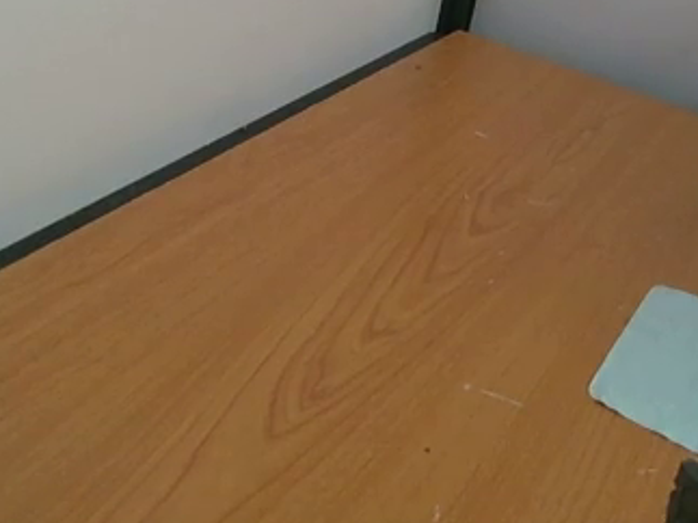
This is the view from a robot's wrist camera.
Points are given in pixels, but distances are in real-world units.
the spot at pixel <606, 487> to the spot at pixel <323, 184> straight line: 29.4cm.
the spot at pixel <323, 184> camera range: 62.5cm.
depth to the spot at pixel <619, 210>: 65.8cm.
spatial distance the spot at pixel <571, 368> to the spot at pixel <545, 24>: 53.0cm.
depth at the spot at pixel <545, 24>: 91.8cm.
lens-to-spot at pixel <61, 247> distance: 51.7cm.
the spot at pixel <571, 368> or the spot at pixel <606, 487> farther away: The spot at pixel <571, 368>.
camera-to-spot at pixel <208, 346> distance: 46.8cm.
